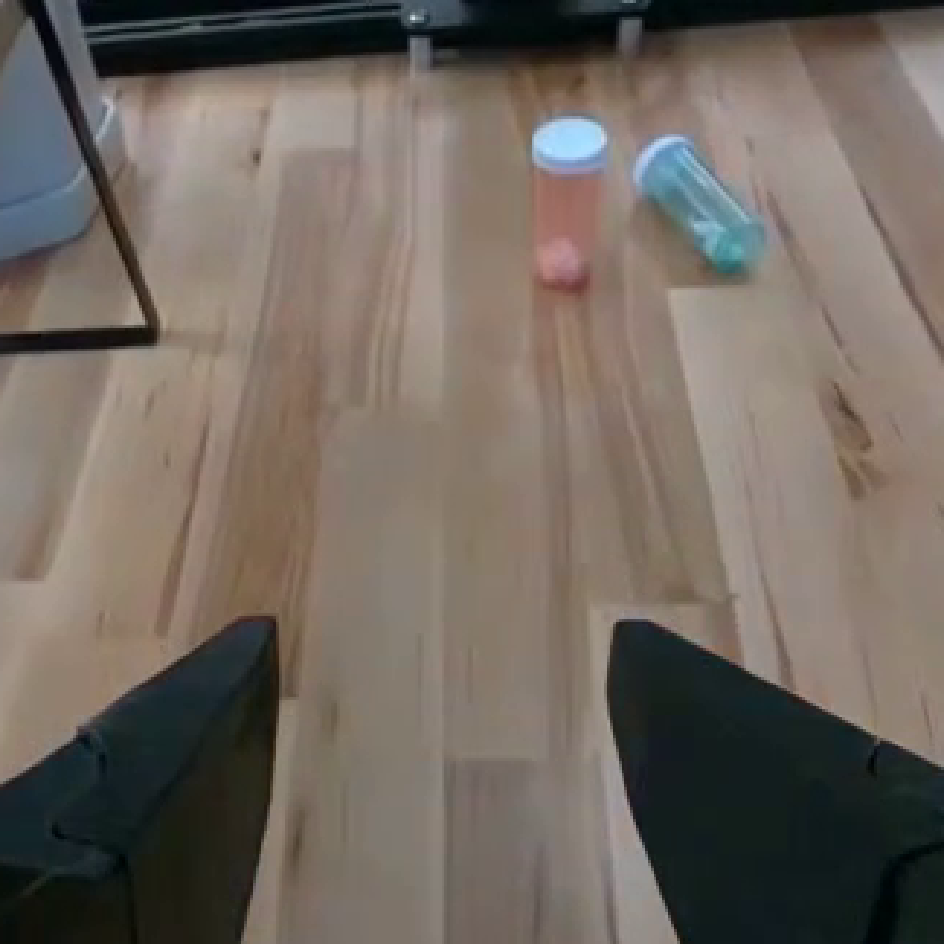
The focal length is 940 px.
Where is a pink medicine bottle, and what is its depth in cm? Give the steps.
Location: (573, 140)
Edge pixels: (569, 117), (569, 289)
Size in the image = 289 − 117 = 172 px
Actual size ≈ 6.6 cm
Distance from the camera = focal length × actual size ÷ size in the image = 940 × 6.6 ÷ 172 = 36.1 cm
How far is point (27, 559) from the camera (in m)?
0.33
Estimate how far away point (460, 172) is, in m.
0.43
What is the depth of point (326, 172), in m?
0.45
